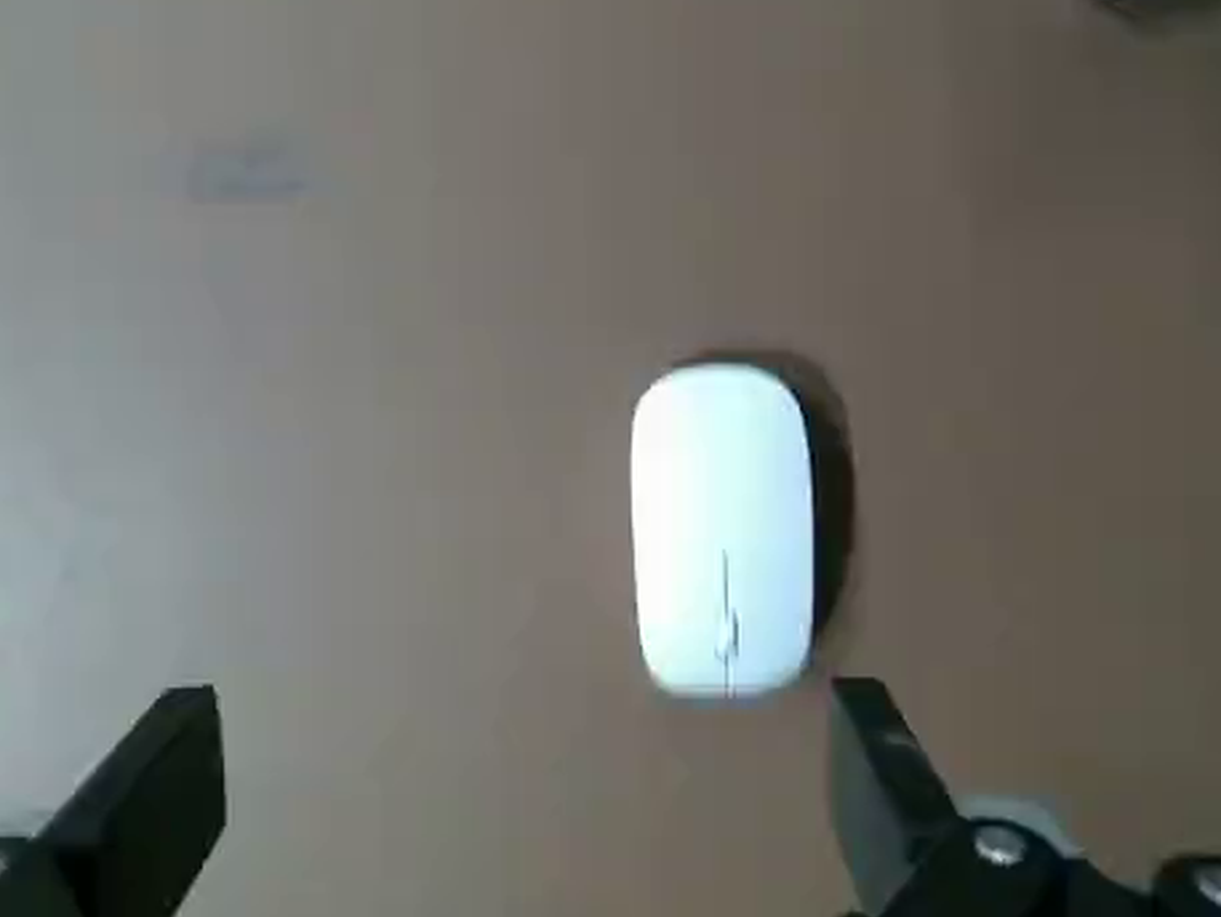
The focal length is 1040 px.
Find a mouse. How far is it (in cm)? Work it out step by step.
Position in the image: (726, 529)
Edge pixels: (722, 363), (722, 697)
Span in the image = 697 − 363 = 334 px
Physical span ≈ 11.3 cm
Depth = focal length × physical span ÷ span in the image = 1040 × 11.3 ÷ 334 = 35.2 cm
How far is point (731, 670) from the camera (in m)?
0.34
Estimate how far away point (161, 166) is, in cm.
33.8
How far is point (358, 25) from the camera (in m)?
0.33
